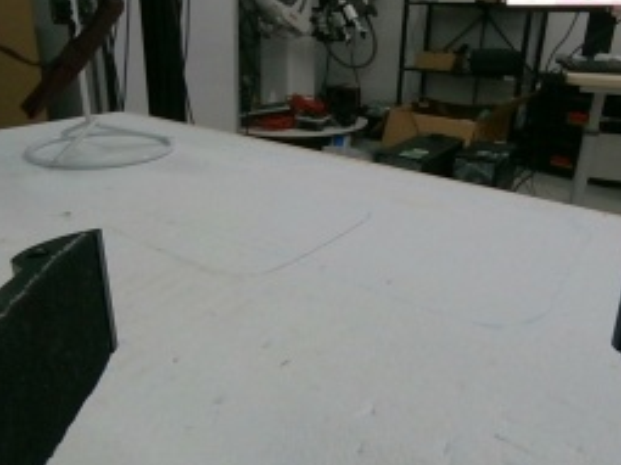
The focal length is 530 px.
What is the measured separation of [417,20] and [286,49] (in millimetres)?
882

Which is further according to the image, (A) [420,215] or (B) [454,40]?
(B) [454,40]

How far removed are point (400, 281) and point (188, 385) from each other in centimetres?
13.0

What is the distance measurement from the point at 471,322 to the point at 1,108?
1.893m

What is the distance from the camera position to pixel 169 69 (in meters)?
1.392

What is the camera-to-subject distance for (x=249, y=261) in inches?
11.86

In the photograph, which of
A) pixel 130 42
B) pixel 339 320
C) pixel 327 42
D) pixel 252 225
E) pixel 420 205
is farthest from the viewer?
pixel 327 42

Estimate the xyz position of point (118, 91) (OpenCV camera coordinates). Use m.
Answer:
(-0.501, -0.368, 1.368)

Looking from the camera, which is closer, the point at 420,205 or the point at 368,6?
the point at 420,205

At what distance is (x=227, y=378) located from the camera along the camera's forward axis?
0.679 ft

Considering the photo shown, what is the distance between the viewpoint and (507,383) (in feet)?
0.682

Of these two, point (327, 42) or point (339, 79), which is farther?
point (339, 79)

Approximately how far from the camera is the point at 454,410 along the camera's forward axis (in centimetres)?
19.4

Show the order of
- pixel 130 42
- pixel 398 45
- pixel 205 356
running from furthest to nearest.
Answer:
pixel 398 45
pixel 130 42
pixel 205 356

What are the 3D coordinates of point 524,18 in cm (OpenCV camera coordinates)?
(117.7, -117.9, 289.4)

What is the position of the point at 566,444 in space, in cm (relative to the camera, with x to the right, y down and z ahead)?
(8.7, 7.2, 18.0)

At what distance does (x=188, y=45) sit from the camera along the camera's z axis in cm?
235.7

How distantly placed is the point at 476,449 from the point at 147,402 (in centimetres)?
11.7

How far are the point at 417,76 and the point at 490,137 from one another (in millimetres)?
917

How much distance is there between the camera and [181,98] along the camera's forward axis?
1.453 metres

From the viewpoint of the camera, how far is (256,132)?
9.828 feet

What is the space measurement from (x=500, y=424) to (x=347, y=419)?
54 millimetres

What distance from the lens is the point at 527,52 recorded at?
2903 millimetres
